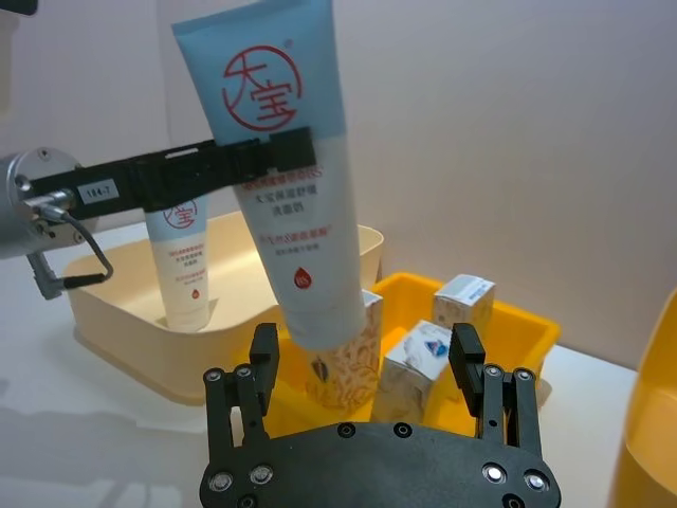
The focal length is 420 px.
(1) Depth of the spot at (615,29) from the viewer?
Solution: 37.7 cm
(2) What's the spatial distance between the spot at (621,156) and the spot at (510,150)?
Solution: 10.5 cm
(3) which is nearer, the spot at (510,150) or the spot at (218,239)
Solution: the spot at (510,150)
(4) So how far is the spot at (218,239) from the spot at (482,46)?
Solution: 43.6 cm
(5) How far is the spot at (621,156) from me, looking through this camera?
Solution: 40.1 cm
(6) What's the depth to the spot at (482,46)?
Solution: 44.8 cm
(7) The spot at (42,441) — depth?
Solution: 32.9 cm
